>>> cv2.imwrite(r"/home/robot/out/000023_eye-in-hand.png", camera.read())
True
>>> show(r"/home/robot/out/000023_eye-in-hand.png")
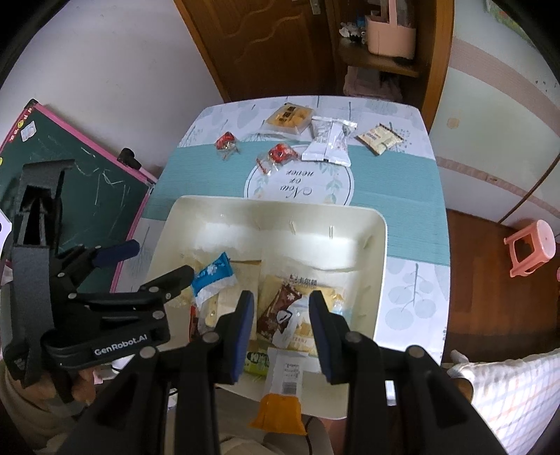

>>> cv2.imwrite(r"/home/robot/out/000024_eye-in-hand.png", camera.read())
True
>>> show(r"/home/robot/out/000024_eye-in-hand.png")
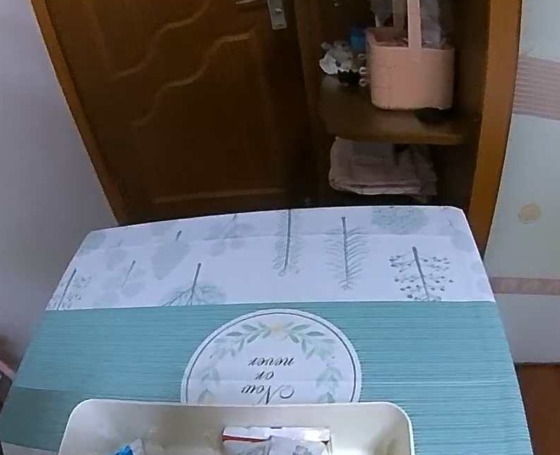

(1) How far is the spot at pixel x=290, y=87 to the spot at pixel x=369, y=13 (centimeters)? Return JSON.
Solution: {"result_cm": 36.3}
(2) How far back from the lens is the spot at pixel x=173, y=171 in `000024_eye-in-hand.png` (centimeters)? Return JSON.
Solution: {"result_cm": 164.2}
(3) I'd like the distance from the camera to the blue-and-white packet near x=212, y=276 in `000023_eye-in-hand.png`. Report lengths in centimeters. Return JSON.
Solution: {"result_cm": 27.3}
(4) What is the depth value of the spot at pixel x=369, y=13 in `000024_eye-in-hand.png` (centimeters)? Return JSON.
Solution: {"result_cm": 116.6}
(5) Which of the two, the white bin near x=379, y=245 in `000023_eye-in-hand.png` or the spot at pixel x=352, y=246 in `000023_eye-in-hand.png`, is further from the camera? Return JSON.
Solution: {"result": "spot at pixel x=352, y=246 in `000023_eye-in-hand.png`"}
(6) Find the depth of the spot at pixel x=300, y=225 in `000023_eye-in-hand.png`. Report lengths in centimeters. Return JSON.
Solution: {"result_cm": 31.8}
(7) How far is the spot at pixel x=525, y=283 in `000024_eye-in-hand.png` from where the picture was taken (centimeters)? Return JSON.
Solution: {"result_cm": 93.0}
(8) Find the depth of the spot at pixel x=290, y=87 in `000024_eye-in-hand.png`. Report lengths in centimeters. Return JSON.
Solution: {"result_cm": 138.1}
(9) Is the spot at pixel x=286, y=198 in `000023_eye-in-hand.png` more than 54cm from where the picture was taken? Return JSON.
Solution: {"result": false}
